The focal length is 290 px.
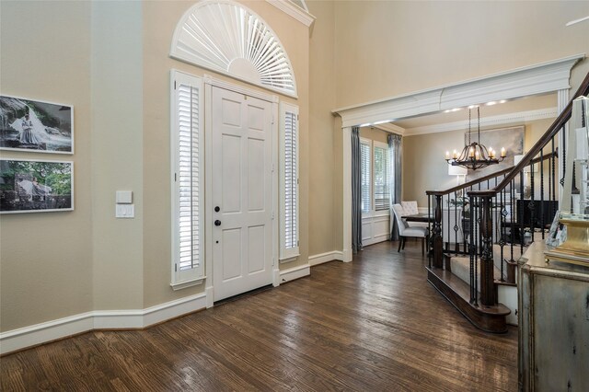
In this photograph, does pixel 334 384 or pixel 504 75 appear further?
pixel 504 75

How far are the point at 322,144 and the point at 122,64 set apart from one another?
3281mm

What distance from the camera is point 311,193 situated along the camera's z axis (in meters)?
5.03

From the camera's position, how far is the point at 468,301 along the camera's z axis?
2961 millimetres

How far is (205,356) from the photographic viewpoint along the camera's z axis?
2.34m

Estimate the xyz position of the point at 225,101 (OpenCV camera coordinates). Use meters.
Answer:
(-0.83, -1.14, 3.50)

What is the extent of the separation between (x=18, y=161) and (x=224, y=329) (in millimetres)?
2309

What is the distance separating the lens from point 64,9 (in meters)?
2.64

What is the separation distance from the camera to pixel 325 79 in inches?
209

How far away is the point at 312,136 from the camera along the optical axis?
505 centimetres

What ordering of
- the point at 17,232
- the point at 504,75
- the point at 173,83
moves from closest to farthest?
the point at 17,232, the point at 173,83, the point at 504,75

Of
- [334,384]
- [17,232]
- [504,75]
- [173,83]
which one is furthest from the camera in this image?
[504,75]

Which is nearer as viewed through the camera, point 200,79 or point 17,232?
point 17,232

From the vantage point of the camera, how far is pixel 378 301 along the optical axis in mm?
3486

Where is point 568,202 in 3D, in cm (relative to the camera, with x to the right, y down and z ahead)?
(142, 4, 150)

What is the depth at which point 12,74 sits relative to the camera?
2402mm

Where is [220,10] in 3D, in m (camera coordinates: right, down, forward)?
(-0.88, -2.20, 3.44)

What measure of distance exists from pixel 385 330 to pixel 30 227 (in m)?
3.29

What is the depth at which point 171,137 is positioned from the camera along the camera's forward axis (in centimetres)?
304

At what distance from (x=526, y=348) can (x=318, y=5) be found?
5607mm

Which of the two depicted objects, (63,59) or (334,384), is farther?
(63,59)

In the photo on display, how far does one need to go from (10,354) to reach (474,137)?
8.86 meters

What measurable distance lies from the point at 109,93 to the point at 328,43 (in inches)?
156
